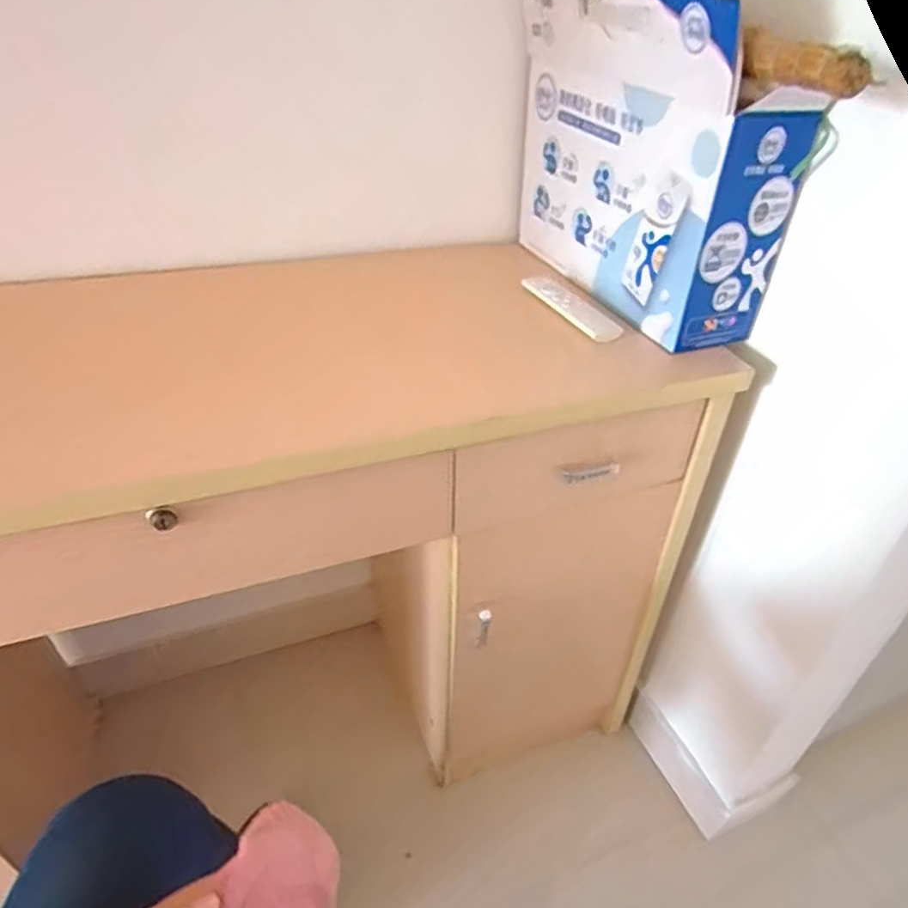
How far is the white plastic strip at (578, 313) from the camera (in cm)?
72.4
